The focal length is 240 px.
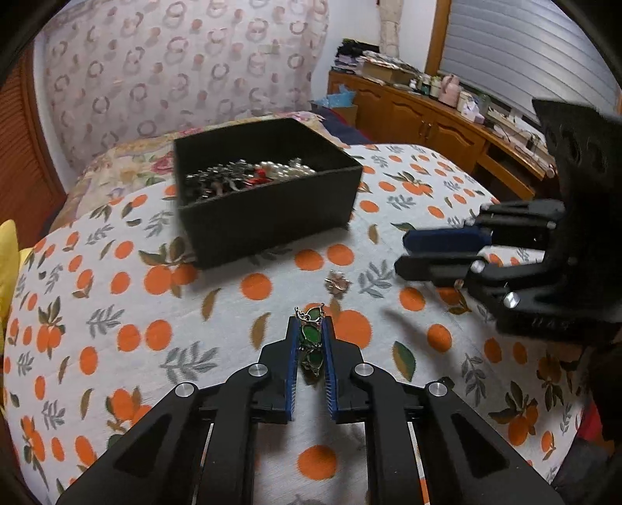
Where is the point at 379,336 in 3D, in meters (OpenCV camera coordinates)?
(0.043, 0.045, 0.141)

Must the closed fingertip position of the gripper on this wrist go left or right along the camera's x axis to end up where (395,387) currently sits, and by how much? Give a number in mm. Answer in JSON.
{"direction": "right", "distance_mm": 28}

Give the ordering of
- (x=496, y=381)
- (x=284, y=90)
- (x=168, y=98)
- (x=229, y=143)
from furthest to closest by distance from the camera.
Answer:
(x=284, y=90)
(x=168, y=98)
(x=229, y=143)
(x=496, y=381)

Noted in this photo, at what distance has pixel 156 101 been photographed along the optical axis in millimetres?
1188

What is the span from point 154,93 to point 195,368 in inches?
78.40

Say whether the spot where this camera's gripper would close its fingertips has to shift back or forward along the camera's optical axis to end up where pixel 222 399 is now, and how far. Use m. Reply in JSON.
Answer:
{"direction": "back", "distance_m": 0.067}

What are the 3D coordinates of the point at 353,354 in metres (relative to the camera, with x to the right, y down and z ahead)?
(0.017, 0.037, 0.092)

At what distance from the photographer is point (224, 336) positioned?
0.131 metres

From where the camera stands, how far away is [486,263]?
9.8 centimetres

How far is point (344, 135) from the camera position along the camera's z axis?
3.389 feet

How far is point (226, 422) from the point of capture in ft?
0.177

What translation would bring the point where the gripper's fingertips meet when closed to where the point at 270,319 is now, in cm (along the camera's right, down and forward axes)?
(-2.4, -0.1, 1.1)

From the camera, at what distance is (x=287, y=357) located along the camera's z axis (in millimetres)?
88

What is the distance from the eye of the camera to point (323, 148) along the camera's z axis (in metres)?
0.194

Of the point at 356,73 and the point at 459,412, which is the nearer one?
the point at 459,412

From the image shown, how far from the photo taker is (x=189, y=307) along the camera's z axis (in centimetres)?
14.0

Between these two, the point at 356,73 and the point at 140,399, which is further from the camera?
the point at 356,73

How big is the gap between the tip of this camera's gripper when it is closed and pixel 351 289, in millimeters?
45

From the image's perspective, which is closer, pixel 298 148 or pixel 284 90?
pixel 298 148

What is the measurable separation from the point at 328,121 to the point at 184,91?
3.850ft

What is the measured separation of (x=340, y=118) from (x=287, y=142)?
3.933 feet

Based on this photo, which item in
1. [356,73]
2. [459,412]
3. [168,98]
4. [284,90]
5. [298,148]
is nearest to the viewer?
[459,412]

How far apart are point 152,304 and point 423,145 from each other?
61.65 inches

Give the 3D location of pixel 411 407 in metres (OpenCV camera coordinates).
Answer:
(0.033, 0.047, 0.063)

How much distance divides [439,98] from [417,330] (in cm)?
179.1

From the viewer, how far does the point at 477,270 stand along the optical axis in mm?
97

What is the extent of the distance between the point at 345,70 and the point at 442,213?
2084 mm
